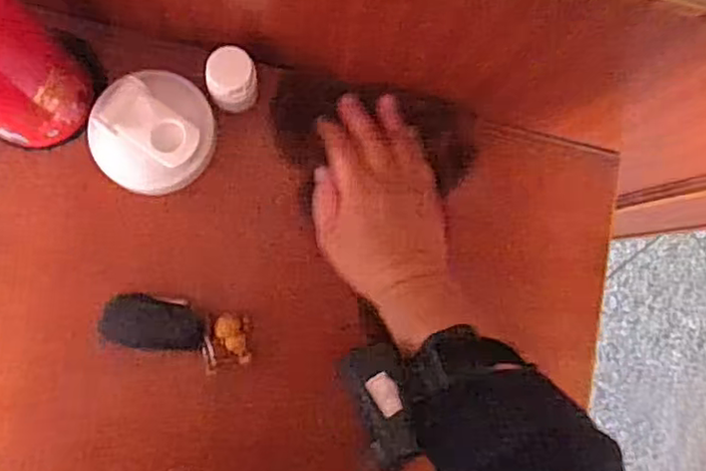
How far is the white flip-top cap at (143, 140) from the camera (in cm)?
46.5
